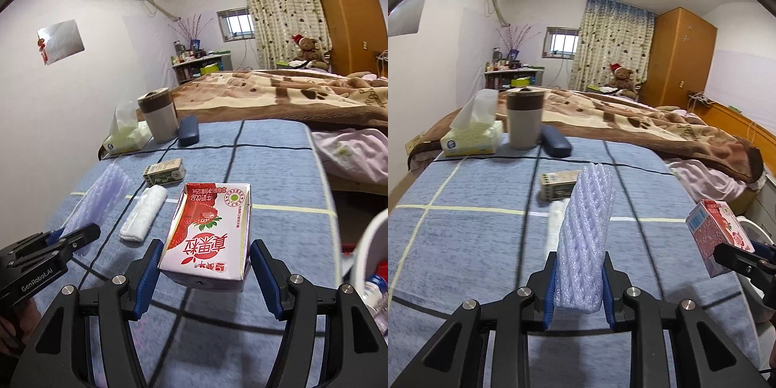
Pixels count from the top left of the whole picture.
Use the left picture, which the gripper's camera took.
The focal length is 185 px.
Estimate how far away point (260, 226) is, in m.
0.218
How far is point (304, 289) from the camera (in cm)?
6.7
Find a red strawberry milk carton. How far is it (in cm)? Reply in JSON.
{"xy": [209, 233], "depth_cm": 11.1}
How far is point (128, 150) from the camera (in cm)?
47.3
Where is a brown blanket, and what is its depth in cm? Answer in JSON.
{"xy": [314, 92], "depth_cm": 65.5}
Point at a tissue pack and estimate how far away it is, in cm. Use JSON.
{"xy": [126, 134], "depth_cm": 45.0}
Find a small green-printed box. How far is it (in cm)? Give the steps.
Location: (165, 173)
Opposite edges: (144, 178), (185, 168)
Span in pixels = sqrt((185 - 144)^2 + (178 - 168)^2) = 42 px
Actual span ≈ 7.6 cm
Distance from the camera = focal length * actual span / span in pixels = 185 * 7.6 / 42 = 33.5 cm
